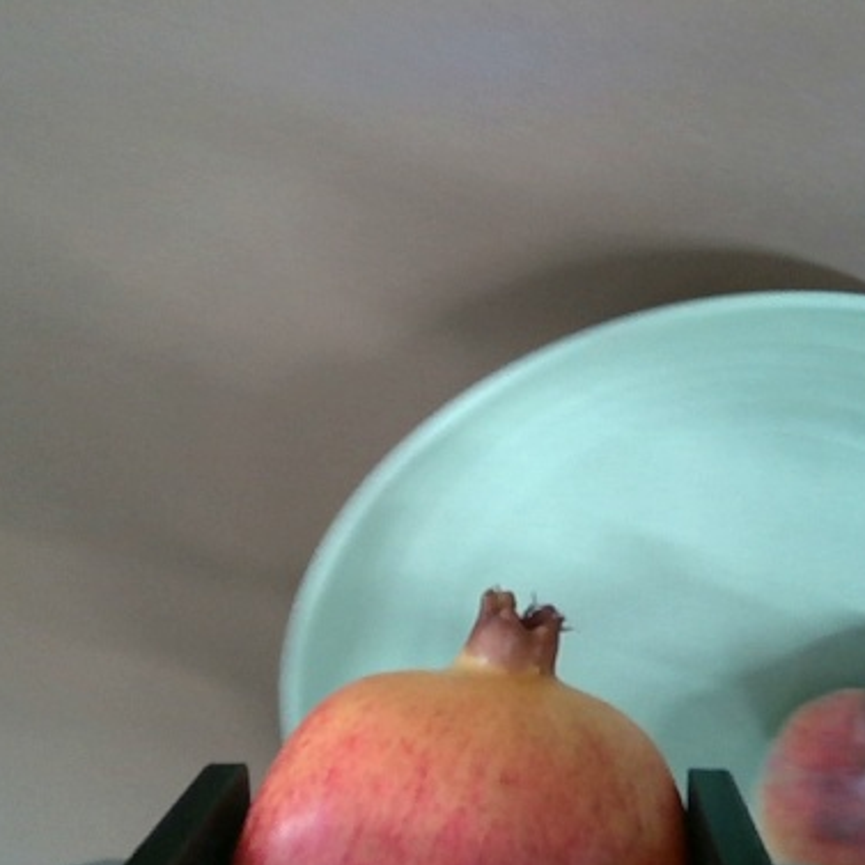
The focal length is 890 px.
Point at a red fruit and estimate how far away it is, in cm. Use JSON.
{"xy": [464, 845], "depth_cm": 11.5}
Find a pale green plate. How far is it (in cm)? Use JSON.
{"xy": [774, 496], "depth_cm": 21.7}
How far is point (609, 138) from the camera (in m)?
0.19
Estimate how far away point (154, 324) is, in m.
0.21
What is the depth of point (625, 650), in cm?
23.8
